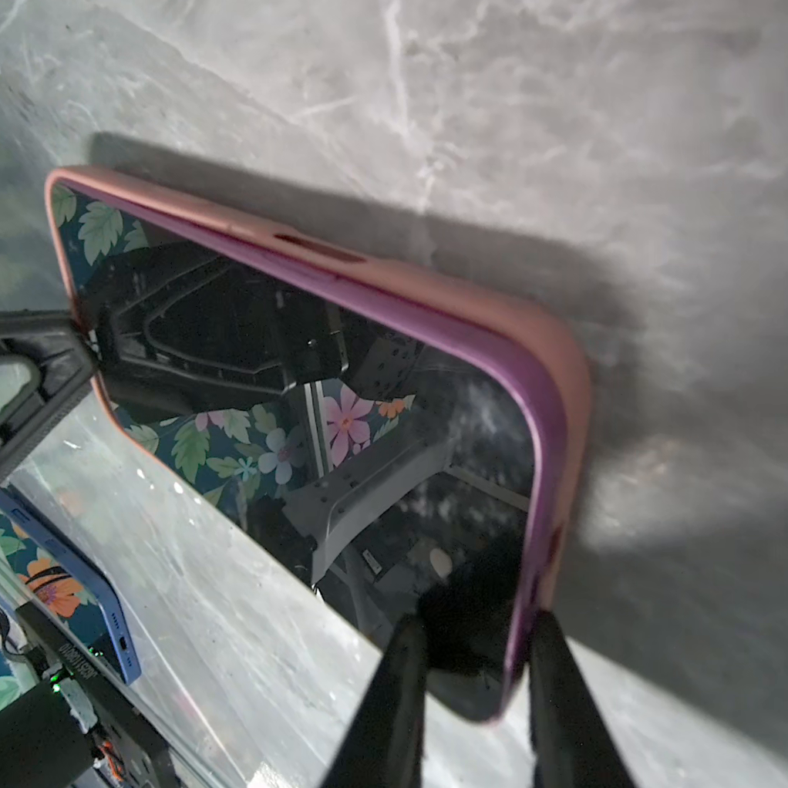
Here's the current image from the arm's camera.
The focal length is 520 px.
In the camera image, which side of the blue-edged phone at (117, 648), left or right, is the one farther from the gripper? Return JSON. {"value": "left"}
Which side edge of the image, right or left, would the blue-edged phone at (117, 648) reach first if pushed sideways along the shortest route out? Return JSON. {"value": "left"}
